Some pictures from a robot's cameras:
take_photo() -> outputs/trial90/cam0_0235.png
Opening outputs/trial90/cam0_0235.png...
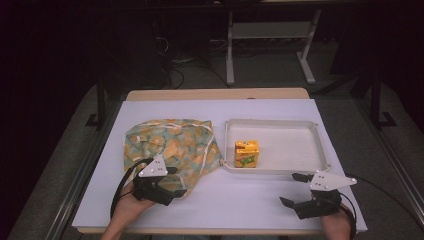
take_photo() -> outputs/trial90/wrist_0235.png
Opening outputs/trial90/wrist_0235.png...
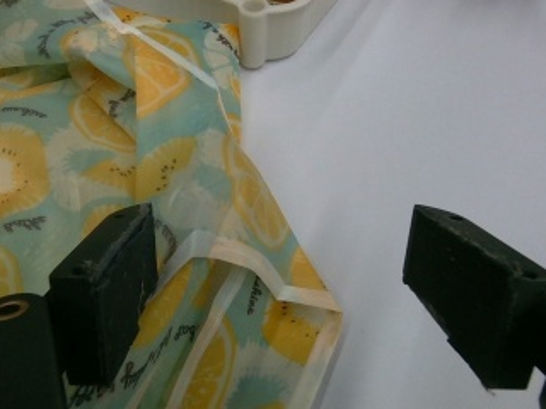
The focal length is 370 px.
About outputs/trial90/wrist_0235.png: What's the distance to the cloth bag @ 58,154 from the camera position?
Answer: Estimated at 0.134 m.
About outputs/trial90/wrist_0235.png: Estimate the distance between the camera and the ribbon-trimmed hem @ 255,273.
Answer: I'd say 0.134 m.
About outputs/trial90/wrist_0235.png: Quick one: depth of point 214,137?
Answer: 0.132 m from the camera.
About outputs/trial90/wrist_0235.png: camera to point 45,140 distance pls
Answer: I'd say 0.137 m.
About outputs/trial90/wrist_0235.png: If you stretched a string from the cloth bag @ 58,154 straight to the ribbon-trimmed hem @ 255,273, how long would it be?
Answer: It comes to 0.086 m.
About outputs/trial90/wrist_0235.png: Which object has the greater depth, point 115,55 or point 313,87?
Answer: Point 313,87, I'd say.
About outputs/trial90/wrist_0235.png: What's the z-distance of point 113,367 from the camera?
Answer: I'd say 0.067 m.
